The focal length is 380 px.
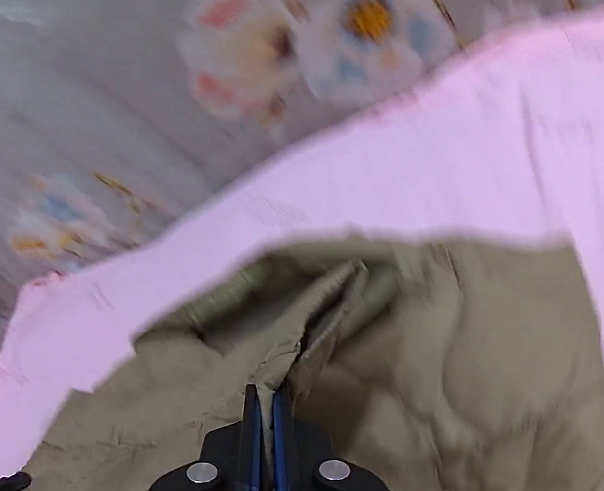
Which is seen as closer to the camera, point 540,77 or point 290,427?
point 290,427

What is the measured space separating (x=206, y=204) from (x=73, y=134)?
0.253m

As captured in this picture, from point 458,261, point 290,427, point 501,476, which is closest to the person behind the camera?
point 290,427

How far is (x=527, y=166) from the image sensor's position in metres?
0.304

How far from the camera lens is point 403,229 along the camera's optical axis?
1.101 feet

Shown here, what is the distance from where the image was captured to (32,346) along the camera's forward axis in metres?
0.549

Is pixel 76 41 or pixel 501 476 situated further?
pixel 76 41

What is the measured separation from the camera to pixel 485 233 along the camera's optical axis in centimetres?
28.1

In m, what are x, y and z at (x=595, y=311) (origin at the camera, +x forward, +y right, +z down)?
(0.152, 0.153, 0.027)

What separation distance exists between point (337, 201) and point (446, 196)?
125 mm

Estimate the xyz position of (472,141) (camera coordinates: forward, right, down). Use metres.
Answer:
(0.372, 0.183, -0.116)

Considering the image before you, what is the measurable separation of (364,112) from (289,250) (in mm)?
345

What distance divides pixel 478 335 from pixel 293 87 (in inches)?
16.80

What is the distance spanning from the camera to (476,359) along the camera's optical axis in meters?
0.175

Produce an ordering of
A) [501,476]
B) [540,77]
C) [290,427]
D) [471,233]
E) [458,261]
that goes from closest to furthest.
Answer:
[290,427], [501,476], [458,261], [471,233], [540,77]

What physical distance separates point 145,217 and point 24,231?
278 mm

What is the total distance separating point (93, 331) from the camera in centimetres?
51.4

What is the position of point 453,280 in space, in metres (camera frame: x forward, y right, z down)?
(0.227, 0.096, 0.020)

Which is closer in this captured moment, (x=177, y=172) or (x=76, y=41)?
(x=76, y=41)

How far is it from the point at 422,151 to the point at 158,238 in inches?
19.27

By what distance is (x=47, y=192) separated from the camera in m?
0.564

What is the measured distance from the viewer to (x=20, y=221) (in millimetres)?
602

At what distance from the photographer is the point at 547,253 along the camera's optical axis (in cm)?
19.3
